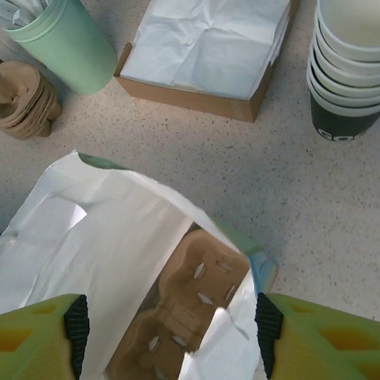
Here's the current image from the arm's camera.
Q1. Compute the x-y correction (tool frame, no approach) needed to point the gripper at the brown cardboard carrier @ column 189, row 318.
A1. 23 millimeters to the right, 206 millimeters down

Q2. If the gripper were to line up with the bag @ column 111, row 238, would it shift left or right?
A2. left

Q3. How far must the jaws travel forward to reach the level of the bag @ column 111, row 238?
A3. 157 millimeters

